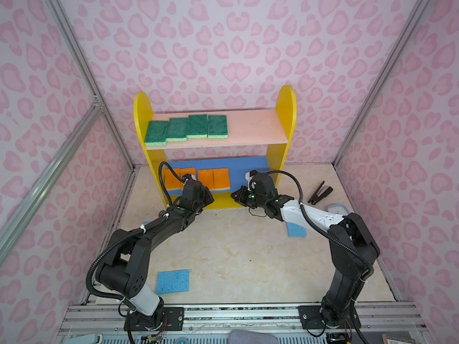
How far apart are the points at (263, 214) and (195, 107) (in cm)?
59.7
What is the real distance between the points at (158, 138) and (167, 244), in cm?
47.0
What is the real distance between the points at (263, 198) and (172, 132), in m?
0.39
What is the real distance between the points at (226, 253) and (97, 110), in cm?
80.9
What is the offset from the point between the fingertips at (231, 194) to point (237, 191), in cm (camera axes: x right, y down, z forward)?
2.2, -1.3, -3.3
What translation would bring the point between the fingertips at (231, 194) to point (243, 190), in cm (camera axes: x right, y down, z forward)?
3.9, -2.1, -10.2
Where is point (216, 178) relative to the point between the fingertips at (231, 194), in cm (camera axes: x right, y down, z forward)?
-6.7, -7.2, 5.7
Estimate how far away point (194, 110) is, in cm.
100.5
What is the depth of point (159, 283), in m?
0.81
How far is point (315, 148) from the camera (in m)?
1.19
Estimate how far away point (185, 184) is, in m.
0.71
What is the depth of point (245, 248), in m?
0.92
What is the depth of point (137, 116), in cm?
66.2
